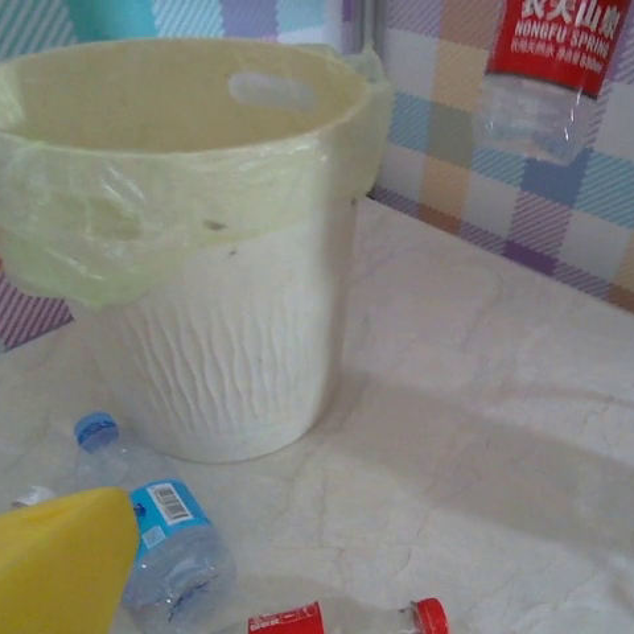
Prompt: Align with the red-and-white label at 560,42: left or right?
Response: right

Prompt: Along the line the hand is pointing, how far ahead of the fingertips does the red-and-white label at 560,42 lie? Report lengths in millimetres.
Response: about 213 millimetres

